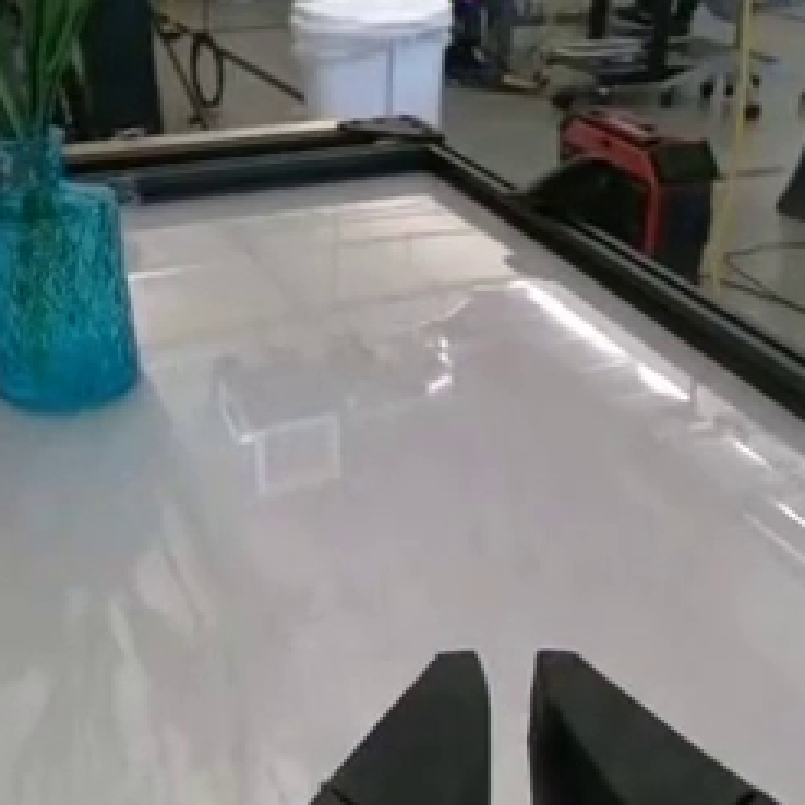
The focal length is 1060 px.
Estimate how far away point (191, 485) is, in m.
0.401
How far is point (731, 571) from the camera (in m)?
0.369
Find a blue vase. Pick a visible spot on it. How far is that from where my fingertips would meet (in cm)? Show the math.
Where the fingertips would meet: pixel (513, 702), depth ≈ 10.9 cm
Blue vase: pixel (37, 217), depth ≈ 41.8 cm
Ahead = object depth - fingertip depth = 41.8 - 10.9 = 30.9 cm
Right of the fingertips ≈ -15.9 cm
Down from the fingertips ≈ -14.0 cm
Distance = √(ahead² + right² + down²) = √(30.9² + (-15.9)² + (-14.0)²) = 37.5 cm
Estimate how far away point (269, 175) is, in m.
0.721
